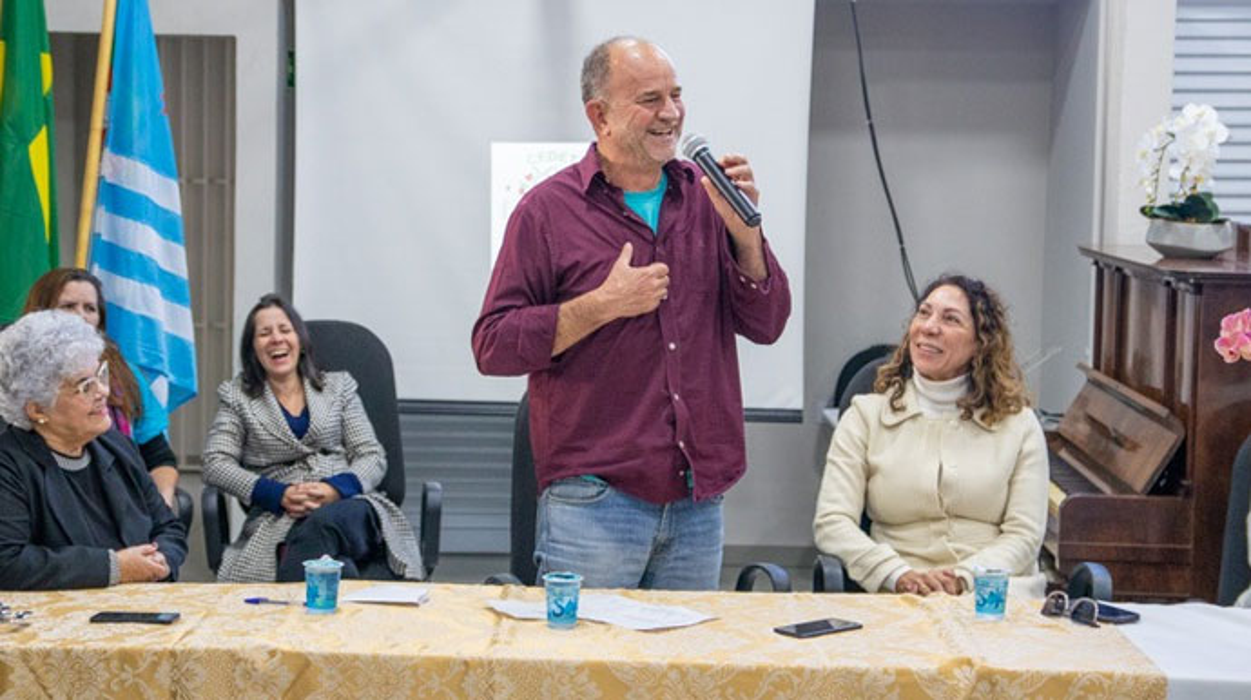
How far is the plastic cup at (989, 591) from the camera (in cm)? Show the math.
Opposite edges: (991, 569), (991, 619)
Actual size ~ 8.2 cm
Size in the image = 619 - 569 = 50 px
Focal length ~ 1580 px
Depth = focal length * actual size / size in the image = 1580 * 8.2 / 50 = 259.1 cm
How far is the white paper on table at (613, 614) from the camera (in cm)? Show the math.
Opposite edges: (491, 600), (712, 620)
Actual size ~ 35.3 cm
Size in the image = sqrt((712 - 491)**2 + (620 - 600)**2) = 222 px
Depth = focal length * actual size / size in the image = 1580 * 35.3 / 222 = 251.2 cm
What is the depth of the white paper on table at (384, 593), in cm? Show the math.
Opposite edges: (341, 597), (428, 597)
Actual size ~ 14.3 cm
Size in the image = 428 - 341 = 87 px
Depth = focal length * actual size / size in the image = 1580 * 14.3 / 87 = 259.7 cm
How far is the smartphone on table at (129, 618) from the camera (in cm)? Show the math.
Opposite edges: (90, 617), (179, 618)
Actual size ~ 13.8 cm
Size in the image = sqrt((179 - 90)**2 + (618 - 617)**2) = 89 px
Depth = focal length * actual size / size in the image = 1580 * 13.8 / 89 = 245.0 cm
